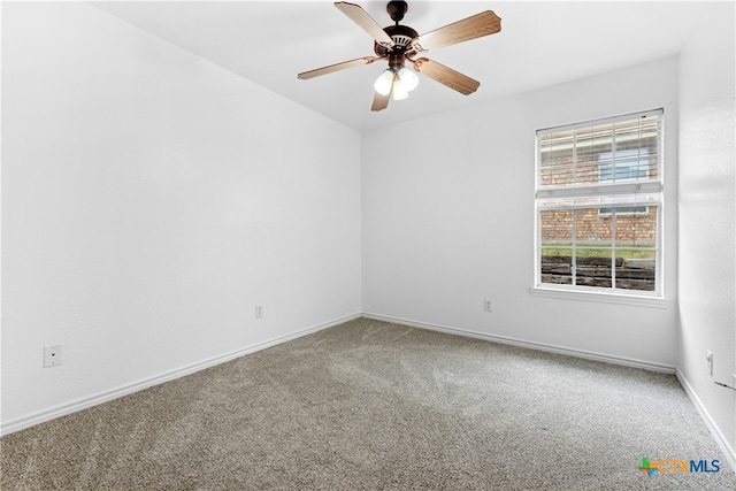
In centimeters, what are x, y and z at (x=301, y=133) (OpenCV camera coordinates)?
(-70, -118, 363)

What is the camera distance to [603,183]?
2.97m

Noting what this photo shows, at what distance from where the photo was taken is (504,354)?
309 centimetres

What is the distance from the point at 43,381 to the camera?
1.95 meters

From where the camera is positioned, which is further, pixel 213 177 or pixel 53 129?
pixel 213 177

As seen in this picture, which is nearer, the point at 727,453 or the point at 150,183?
the point at 727,453

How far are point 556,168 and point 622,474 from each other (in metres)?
2.49

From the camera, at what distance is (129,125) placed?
2.29 meters

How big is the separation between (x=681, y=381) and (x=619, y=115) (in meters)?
2.10

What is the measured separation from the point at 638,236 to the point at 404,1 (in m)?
2.58

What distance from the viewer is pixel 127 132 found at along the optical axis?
2.28 metres

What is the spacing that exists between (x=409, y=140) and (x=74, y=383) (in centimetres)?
362

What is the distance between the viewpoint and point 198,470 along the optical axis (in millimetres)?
1563

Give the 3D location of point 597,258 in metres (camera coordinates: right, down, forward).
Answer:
(2.04, 0.11, 3.04)

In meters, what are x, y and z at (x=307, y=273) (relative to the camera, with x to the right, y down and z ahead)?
(-0.66, 0.30, 3.72)

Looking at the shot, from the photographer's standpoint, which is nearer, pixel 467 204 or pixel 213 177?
pixel 213 177

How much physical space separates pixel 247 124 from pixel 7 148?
5.30ft

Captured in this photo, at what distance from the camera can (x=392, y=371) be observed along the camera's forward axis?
270 centimetres

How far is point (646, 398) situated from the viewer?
2.26 meters

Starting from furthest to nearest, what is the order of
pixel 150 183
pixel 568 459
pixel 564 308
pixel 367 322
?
1. pixel 367 322
2. pixel 564 308
3. pixel 150 183
4. pixel 568 459

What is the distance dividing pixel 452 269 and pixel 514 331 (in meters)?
0.87

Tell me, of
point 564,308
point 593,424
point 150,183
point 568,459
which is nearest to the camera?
point 568,459

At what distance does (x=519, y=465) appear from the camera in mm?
1602
